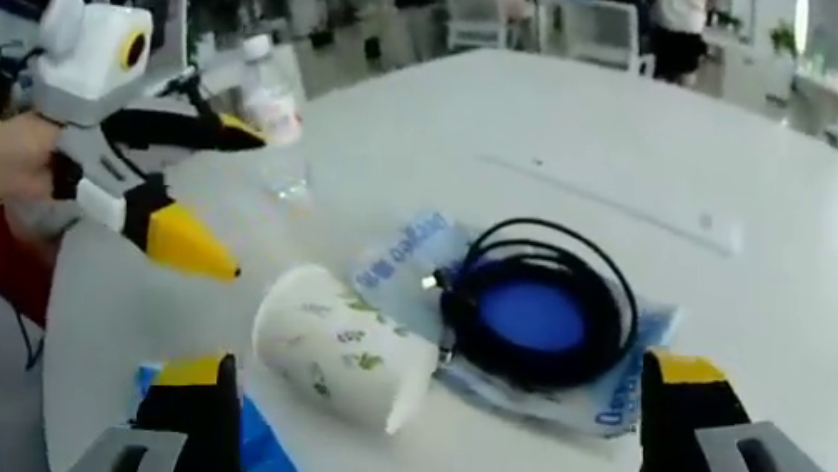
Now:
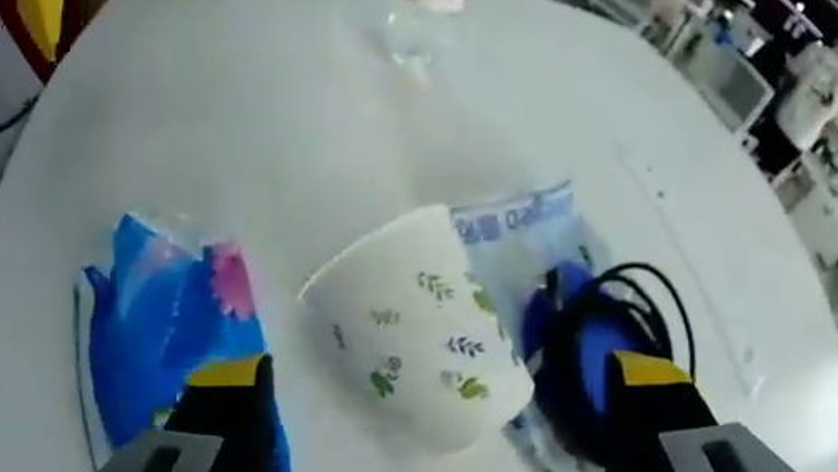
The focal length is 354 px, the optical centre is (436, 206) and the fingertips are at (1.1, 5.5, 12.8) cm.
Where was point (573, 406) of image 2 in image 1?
[501, 352]
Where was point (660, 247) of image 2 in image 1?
[556, 202]
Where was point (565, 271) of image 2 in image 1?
[451, 265]
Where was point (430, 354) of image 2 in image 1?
[329, 350]
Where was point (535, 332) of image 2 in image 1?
[446, 319]
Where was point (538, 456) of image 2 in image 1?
[506, 408]
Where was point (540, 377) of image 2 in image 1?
[461, 346]
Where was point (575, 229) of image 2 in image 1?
[457, 234]
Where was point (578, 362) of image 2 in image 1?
[484, 319]
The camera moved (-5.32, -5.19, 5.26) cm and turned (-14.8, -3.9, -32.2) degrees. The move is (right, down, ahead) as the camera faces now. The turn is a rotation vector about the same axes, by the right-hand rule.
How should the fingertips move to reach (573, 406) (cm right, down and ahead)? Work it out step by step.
In image 1: (501, 352)
Lens distortion: too large to triangulate
Depth ≈ 14.0 cm
Right of the camera ≈ 6.5 cm
Down from the camera ≈ 9.5 cm
From the fingertips = (right, down, depth) - fingertips = (6.5, 9.5, 14.0) - (1.1, 5.5, 12.8) = (5.4, 4.0, 1.2) cm
Between the fingers? no
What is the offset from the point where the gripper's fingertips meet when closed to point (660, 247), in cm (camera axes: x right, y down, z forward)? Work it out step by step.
In image 1: (556, 202)
Lens distortion: too large to triangulate
Depth ≈ 26.2 cm
Right of the camera ≈ 19.4 cm
Down from the camera ≈ 3.6 cm
From the fingertips = (right, down, depth) - fingertips = (19.4, 3.6, 26.2) - (1.1, 5.5, 12.8) = (18.3, -1.9, 13.4) cm
Between the fingers? no
